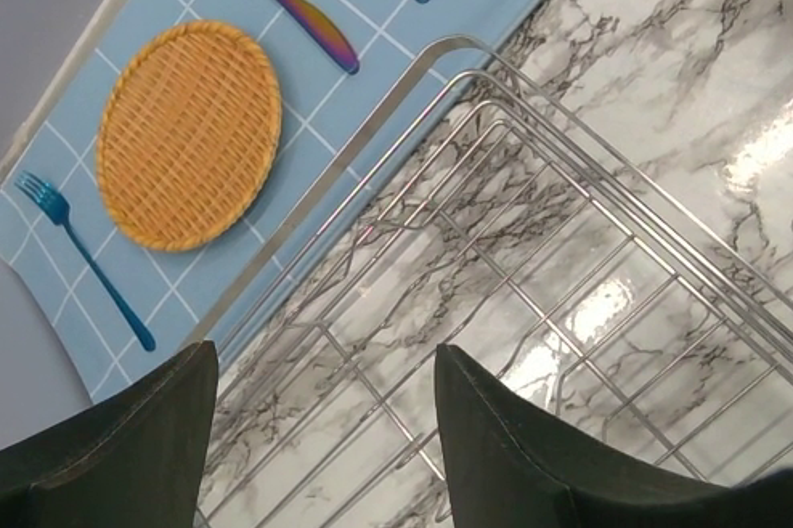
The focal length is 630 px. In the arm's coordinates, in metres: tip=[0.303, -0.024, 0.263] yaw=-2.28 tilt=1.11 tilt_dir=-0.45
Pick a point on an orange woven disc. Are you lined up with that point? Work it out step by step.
Orange woven disc: pixel (188, 140)
Going straight down, the gripper lands at: (536, 375)
Error right in the picture ≈ -0.253 m
Error up in the picture ≈ 0.184 m
Picture right, in the arm's axes = (cos(yaw), sin(yaw)) = (cos(-2.28), sin(-2.28)) = (-0.651, -0.759)
Picture up, in the arm's axes = (-sin(yaw), cos(yaw)) = (0.759, -0.651)
Move = error right × picture right + error up × picture up = -0.253 × (-0.651, -0.759) + 0.184 × (0.759, -0.651) = (0.304, 0.072) m
Goal = tip + move = (0.303, -0.024) + (0.304, 0.072) = (0.607, 0.048) m
Distance to move = √(0.304² + 0.072²) = 0.312 m
Lined up (within 0.02 m)? 0.312 ≥ 0.02, so no
